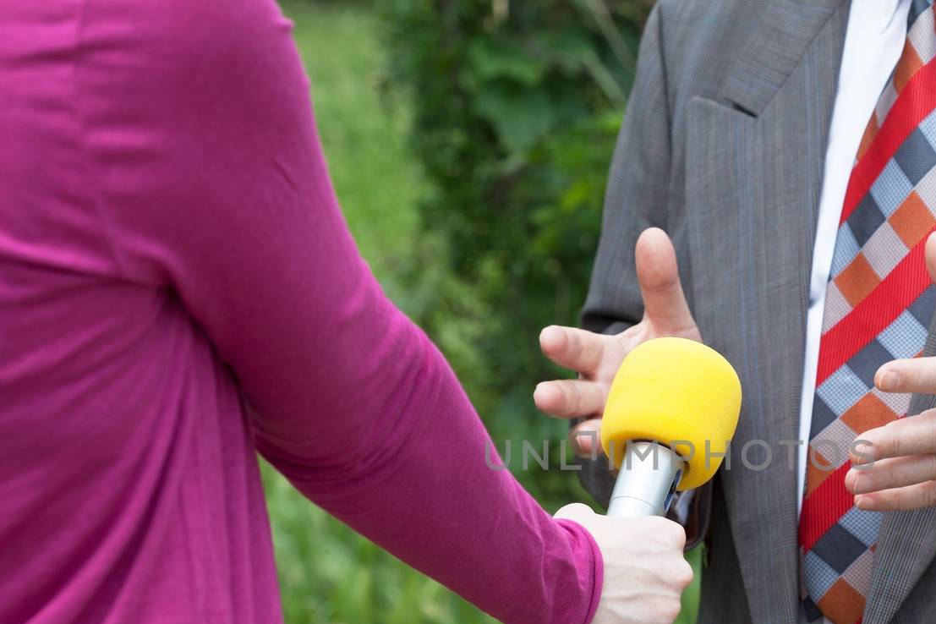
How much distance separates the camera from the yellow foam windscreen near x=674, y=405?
The camera is 130.2 centimeters from the yellow foam windscreen near x=674, y=405.
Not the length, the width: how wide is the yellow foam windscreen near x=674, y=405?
About 8.6 centimeters, judging by the image.
